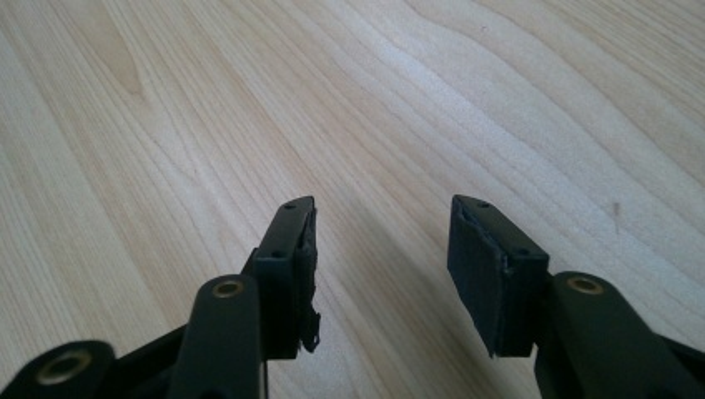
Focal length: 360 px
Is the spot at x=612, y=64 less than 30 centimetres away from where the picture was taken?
yep
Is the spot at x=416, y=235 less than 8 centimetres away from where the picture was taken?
nope
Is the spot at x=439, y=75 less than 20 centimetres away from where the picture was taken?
yep
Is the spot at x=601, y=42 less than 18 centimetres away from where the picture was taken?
yep
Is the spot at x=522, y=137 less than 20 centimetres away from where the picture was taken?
yep
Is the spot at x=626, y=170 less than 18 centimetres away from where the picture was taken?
yep
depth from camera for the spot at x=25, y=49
17.3 centimetres
